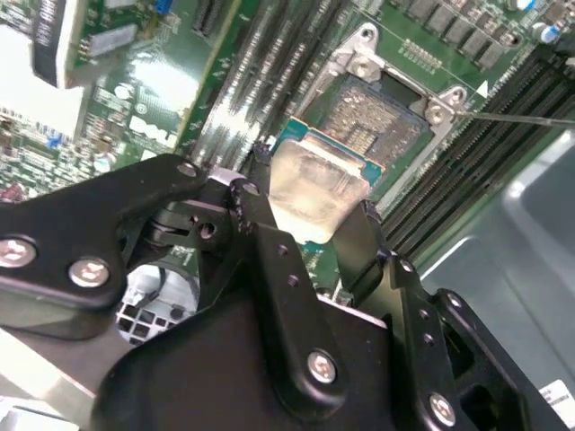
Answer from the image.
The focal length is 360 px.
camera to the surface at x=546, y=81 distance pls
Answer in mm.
171
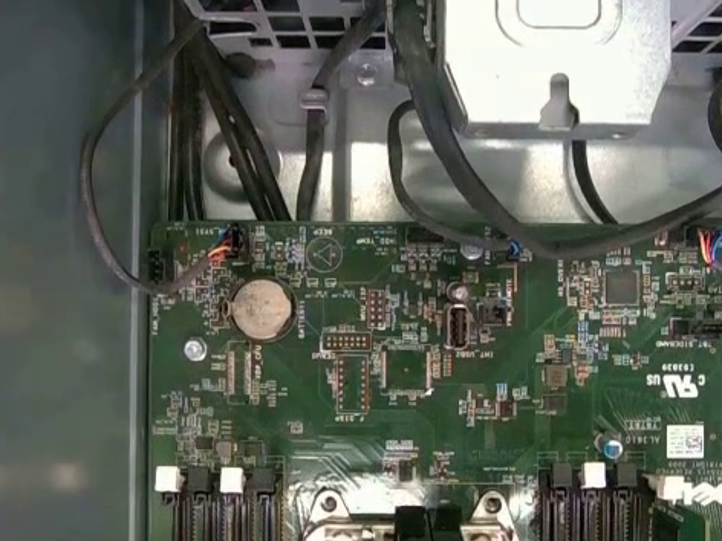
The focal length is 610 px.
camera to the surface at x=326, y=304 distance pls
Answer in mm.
209
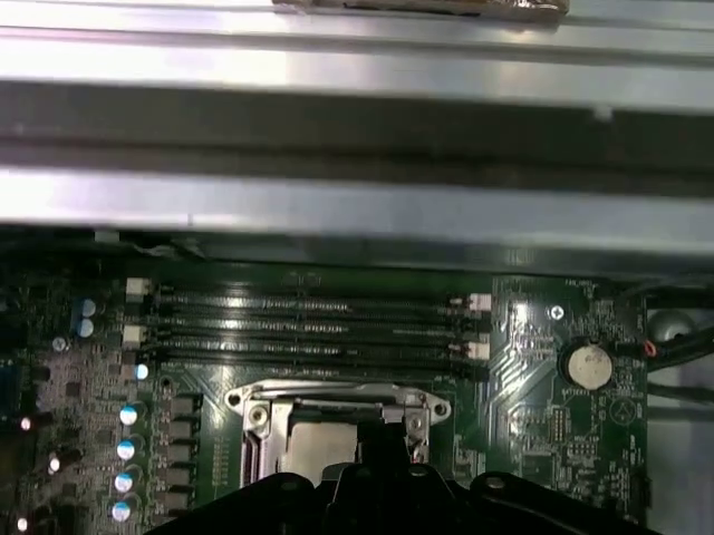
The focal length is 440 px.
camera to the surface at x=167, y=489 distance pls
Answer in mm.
197
